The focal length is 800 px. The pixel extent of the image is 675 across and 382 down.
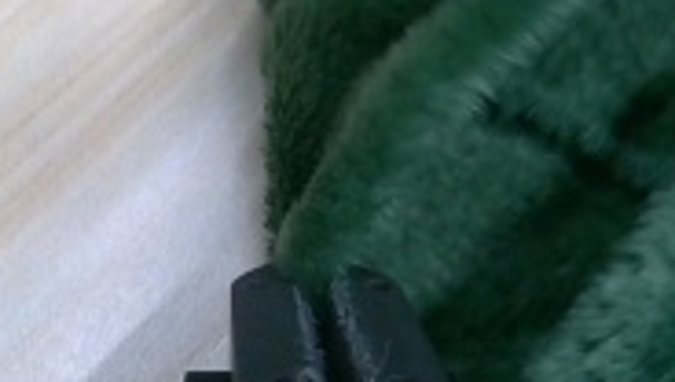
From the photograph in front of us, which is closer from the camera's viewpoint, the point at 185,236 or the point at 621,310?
the point at 621,310

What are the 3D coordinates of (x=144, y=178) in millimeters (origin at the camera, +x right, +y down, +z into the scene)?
(-32, -2, 128)

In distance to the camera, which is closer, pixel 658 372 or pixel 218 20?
pixel 658 372

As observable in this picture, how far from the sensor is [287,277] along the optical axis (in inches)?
3.79

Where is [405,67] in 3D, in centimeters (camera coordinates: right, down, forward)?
(0.8, -1.5, 10.2)

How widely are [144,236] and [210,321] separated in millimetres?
18

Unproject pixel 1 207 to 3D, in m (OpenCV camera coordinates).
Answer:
(-0.053, 0.002, 0.121)

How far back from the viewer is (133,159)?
0.426 ft

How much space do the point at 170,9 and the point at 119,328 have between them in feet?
0.20

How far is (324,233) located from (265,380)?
2.3cm

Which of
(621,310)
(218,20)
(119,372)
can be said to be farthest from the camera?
(218,20)

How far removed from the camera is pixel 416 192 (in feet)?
0.31

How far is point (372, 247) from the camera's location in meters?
0.10

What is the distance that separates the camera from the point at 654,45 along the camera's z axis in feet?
0.40

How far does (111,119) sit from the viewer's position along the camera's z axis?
0.13 metres

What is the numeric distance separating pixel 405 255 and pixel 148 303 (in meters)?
0.04

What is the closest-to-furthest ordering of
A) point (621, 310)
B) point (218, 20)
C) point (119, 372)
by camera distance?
point (621, 310) < point (119, 372) < point (218, 20)

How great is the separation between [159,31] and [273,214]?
43mm

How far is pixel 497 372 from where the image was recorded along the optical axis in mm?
96

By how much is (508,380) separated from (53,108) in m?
0.09

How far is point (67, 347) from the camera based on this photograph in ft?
0.37

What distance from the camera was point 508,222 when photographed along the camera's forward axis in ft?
0.33

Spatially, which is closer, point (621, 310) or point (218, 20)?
point (621, 310)
